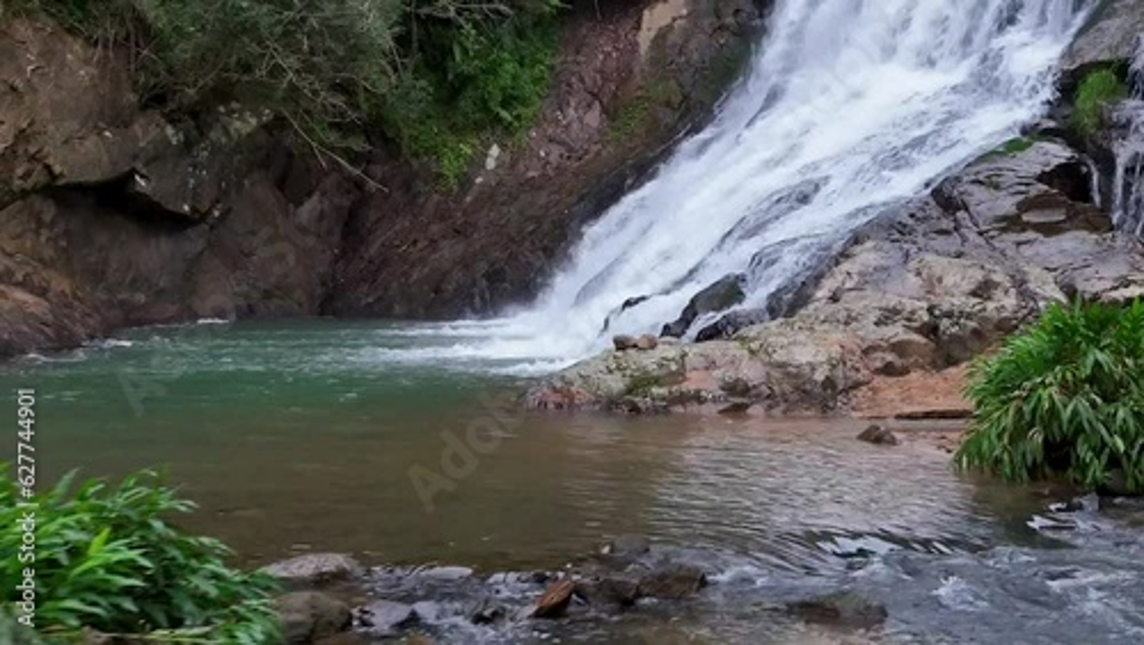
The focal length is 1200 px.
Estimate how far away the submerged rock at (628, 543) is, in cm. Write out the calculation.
Opposite edges: (602, 548), (650, 548)
Actual size ≈ 29.2 cm
Apparent size = 650 - 602 = 48 px
Depth = focal length × actual size / apparent size = 1200 × 29.2 / 48 = 730.0 cm
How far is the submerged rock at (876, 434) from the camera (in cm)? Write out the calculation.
Opposite edges: (855, 437), (897, 440)
Actual size ≈ 38.9 cm
Apparent size = √((897 - 855)² + (440 - 437)²) = 42 px
Depth = focal length × actual size / apparent size = 1200 × 38.9 / 42 = 1111.4 cm
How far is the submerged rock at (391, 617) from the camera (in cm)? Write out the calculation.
Opposite edges: (359, 624), (413, 606)
Actual size ≈ 29.0 cm
Apparent size = √((413 - 359)² + (624 - 606)²) = 57 px
Depth = focal length × actual size / apparent size = 1200 × 29.0 / 57 = 610.5 cm
